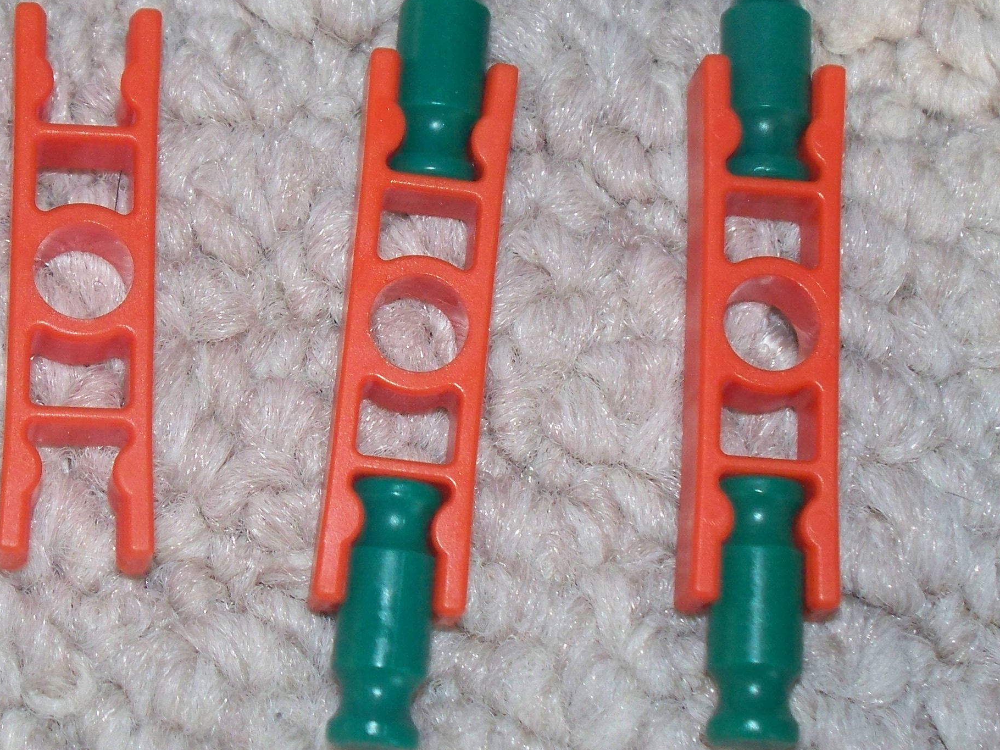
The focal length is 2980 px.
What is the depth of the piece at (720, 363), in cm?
20.2
